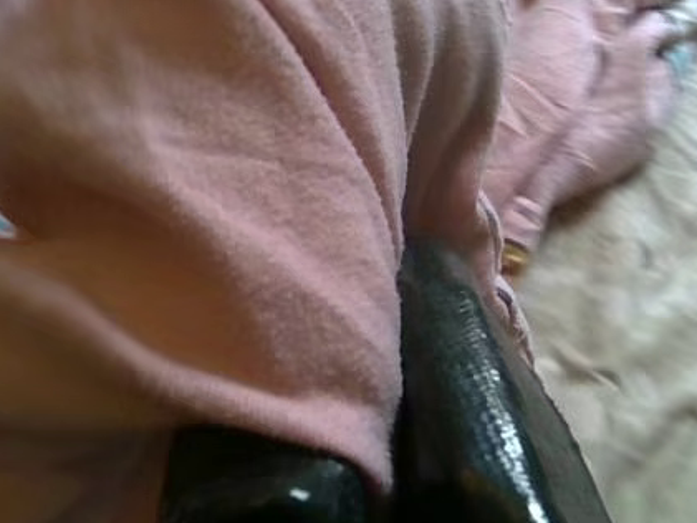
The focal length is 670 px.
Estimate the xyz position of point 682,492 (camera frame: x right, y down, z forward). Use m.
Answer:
(0.177, 0.122, 0.361)

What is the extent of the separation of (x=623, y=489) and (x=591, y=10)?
348mm

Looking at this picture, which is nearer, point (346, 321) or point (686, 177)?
point (346, 321)

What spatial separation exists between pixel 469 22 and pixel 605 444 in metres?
0.33

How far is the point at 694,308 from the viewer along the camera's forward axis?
17.17 inches

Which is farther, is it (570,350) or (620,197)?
(620,197)

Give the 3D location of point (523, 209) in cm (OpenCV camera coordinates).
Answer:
(10.7, -3.2, 41.0)

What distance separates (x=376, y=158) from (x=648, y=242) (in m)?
0.45

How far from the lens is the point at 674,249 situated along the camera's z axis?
468mm

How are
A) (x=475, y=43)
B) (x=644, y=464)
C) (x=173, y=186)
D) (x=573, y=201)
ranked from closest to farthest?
(x=173, y=186), (x=475, y=43), (x=644, y=464), (x=573, y=201)

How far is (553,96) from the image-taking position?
1.448 feet

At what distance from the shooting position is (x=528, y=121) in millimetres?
428

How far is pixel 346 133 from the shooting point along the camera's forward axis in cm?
6.3

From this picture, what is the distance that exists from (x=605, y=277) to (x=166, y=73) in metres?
0.42

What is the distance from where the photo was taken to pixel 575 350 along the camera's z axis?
0.40 meters

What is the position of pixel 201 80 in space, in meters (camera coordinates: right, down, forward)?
(-0.014, -0.017, 0.059)

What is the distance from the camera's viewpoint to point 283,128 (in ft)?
0.20

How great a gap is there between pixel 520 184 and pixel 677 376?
0.15 meters

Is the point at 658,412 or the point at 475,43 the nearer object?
the point at 475,43

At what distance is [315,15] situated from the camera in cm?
6.5

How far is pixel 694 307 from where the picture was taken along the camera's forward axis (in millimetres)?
437

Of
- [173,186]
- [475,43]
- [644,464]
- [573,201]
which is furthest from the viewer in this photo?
[573,201]

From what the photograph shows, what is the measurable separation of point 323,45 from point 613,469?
0.35 meters
